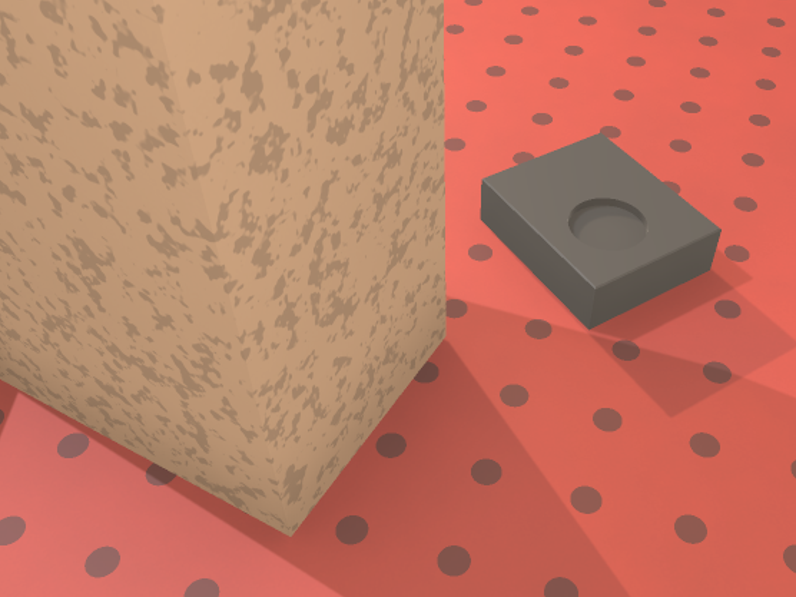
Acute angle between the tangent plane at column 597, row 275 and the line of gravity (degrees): 89
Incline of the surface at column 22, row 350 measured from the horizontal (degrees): 90
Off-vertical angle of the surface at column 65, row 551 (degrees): 90
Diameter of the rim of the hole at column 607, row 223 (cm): 2.6
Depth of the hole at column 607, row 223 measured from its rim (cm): 0.3
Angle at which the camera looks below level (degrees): 46
